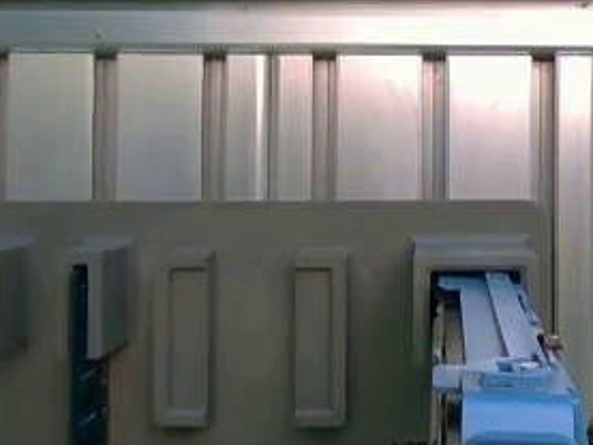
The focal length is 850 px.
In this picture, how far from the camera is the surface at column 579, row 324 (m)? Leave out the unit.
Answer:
0.298
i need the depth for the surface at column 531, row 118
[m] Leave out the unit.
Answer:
0.295
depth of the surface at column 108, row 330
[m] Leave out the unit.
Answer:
0.298
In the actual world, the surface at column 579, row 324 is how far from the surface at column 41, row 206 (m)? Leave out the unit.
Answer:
0.195
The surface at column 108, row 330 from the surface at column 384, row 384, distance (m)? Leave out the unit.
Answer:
0.094
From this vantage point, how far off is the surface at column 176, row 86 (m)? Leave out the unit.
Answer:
0.313
